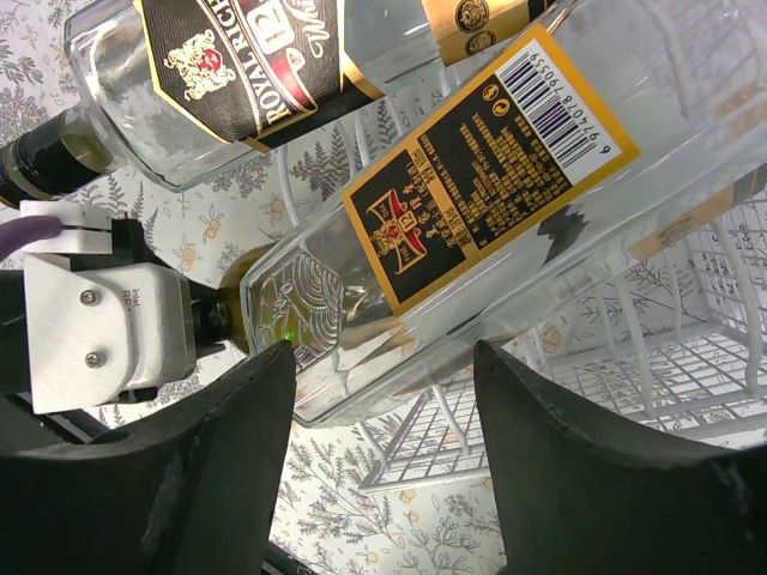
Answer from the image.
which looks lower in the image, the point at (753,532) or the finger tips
The point at (753,532) is lower in the image.
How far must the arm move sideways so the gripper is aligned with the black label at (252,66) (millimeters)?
Looks like 41 millimetres to the left.
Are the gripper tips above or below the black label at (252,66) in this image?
The gripper tips appear below the black label at (252,66) in the image.
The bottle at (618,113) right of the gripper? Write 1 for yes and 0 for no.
1
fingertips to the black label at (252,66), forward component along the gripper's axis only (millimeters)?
The black label at (252,66): 68 millimetres.
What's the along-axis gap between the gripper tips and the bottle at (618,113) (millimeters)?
The bottle at (618,113): 25 millimetres.
